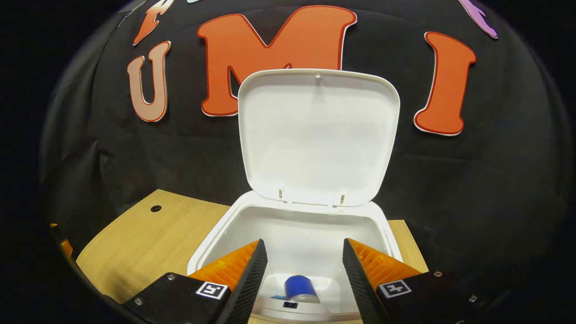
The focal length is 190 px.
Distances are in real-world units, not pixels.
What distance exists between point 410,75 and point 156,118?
670 millimetres

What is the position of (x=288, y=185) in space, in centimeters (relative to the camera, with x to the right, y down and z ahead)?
(0.1, 3.5, 23.7)

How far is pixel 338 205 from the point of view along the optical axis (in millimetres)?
228

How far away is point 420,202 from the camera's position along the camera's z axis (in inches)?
16.63

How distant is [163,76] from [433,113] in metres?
0.68

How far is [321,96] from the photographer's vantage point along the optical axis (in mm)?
176

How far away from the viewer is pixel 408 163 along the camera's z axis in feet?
1.20

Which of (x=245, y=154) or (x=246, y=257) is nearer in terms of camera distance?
(x=246, y=257)

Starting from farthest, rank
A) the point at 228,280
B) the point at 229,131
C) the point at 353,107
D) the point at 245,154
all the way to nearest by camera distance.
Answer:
the point at 229,131
the point at 245,154
the point at 353,107
the point at 228,280

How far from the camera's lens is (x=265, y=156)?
0.23 meters

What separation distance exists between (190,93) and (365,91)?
0.40 metres

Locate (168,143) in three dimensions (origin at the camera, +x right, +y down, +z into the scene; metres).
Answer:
(-0.386, -0.069, 0.483)

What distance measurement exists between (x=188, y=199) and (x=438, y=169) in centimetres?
84.2

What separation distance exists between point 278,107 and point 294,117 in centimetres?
2.2

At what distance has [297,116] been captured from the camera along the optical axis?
194mm

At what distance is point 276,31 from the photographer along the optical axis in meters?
0.26

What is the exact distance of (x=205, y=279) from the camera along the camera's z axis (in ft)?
0.26

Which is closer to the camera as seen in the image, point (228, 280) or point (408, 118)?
point (228, 280)

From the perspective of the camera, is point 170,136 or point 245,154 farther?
point 170,136

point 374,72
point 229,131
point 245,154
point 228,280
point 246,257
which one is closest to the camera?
point 228,280

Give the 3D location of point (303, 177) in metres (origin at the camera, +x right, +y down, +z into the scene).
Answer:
(0.020, 0.023, 0.227)

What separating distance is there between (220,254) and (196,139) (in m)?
0.37

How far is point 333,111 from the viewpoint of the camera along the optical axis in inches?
7.16
